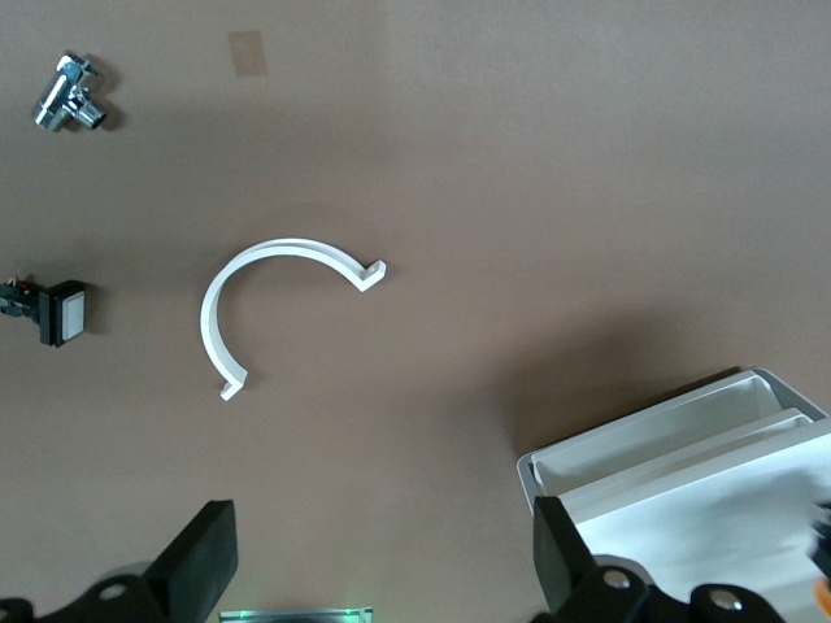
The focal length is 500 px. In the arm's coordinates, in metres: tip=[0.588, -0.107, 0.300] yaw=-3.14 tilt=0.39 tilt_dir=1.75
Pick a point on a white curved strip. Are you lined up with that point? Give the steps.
White curved strip: at (361, 278)
Spot straight below the gripper: (380, 231)
Error right in the image: about -0.018 m
Error up in the image: about -0.035 m
Image right, in the arm's axes = (cos(yaw), sin(yaw)) = (cos(-3.14), sin(-3.14)) = (-1.000, -0.002)
Image up, in the arm's axes = (-sin(yaw), cos(yaw)) = (0.002, -1.000)
Move = error right * image right + error up * image up = -0.018 * (-1.000, -0.002) + (-0.035) * (0.002, -1.000) = (0.018, 0.035) m
New position = tip + move = (0.588, -0.107) + (0.018, 0.035) = (0.606, -0.072) m
Length of the move = sqrt(0.018^2 + 0.035^2) = 0.039 m
Lined up (within 0.02 m)? 0.039 >= 0.02, so no
